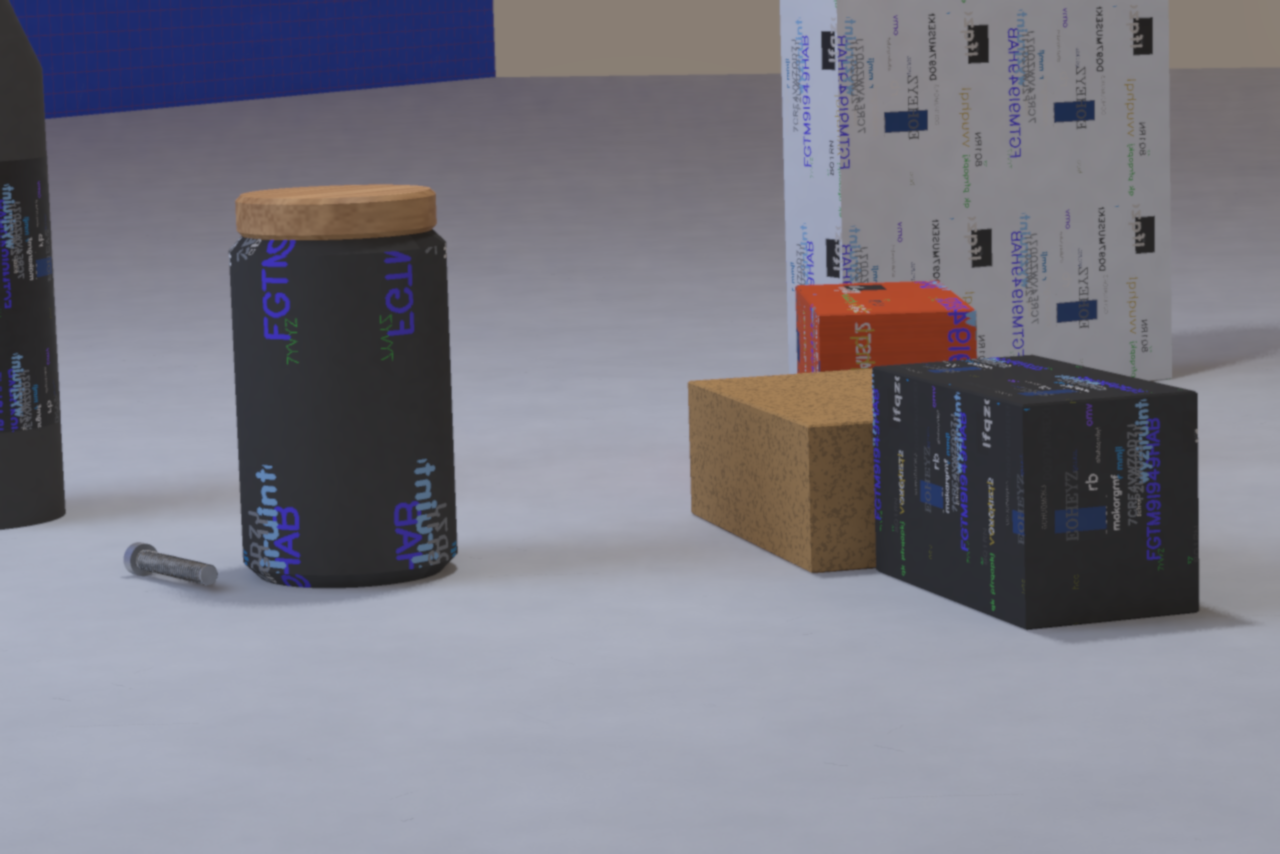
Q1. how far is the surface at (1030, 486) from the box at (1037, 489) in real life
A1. 0.1 in.

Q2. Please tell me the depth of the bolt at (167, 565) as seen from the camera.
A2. 50.3 in.

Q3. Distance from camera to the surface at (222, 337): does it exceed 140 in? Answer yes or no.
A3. No.

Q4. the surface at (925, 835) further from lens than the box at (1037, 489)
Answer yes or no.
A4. No.

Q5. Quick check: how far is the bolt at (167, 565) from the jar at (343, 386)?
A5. 3.9 in.

